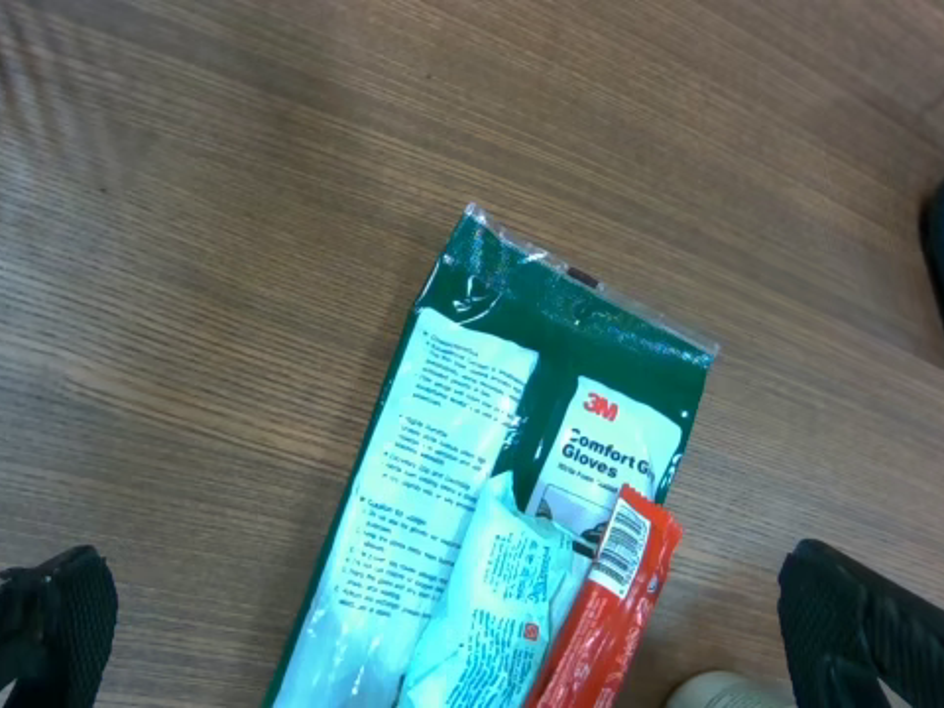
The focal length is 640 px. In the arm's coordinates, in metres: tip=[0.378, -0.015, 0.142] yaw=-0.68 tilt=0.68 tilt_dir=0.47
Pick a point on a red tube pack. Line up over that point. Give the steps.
Red tube pack: at (600, 632)
Spot straight below the gripper: (315, 504)
Error right in the image ≈ 0.092 m
Error up in the image ≈ -0.040 m
Image right, in the arm's axes = (cos(yaw), sin(yaw)) = (cos(-0.68), sin(-0.68)) = (0.778, -0.629)
Image up, in the arm's axes = (-sin(yaw), cos(yaw)) = (0.629, 0.778)
Move = error right × image right + error up × image up = 0.092 × (0.778, -0.629) + (-0.040) × (0.629, 0.778) = (0.046, -0.089) m
Target = tip + move = (0.378, -0.015) + (0.046, -0.089) = (0.424, -0.104) m
Length of the move = √(0.046² + (-0.089)²) = 0.100 m
Already lined up (within 0.02 m)? 0.100 ≥ 0.02, so no
